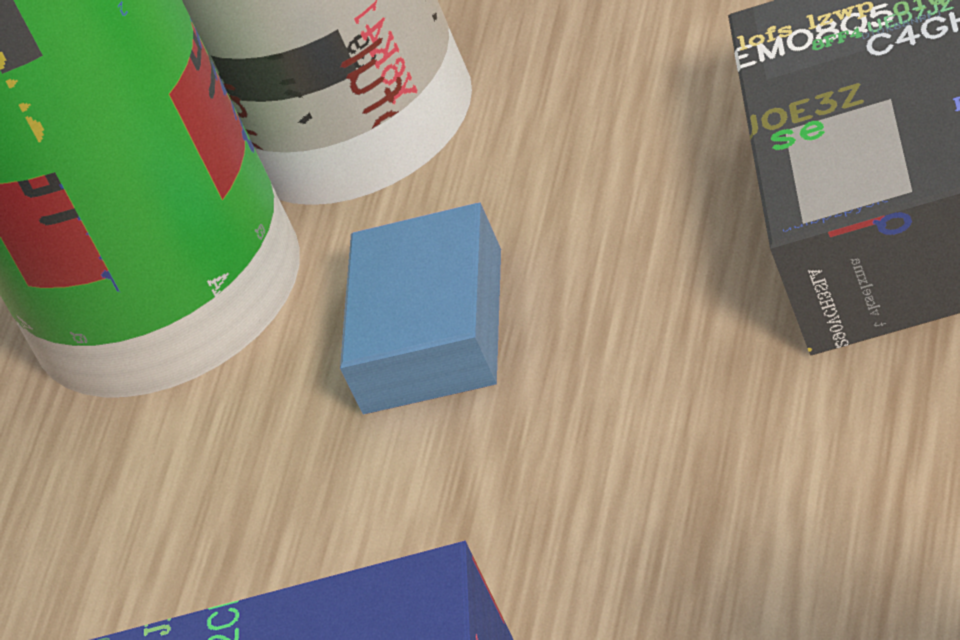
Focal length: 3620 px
### In this picture, how far from the camera is the block near (422, 309)? Answer in millimeters. Reply in plain English.
Estimated at 698 mm.

### distance camera the point at (75, 518)
Answer in millimeters. Reply in plain English.
That's 710 mm.

### Checking: how far is the block near (422, 309) from the point at (779, 70)? Answer in millimeters. Reply in plain English.
It's about 82 mm.

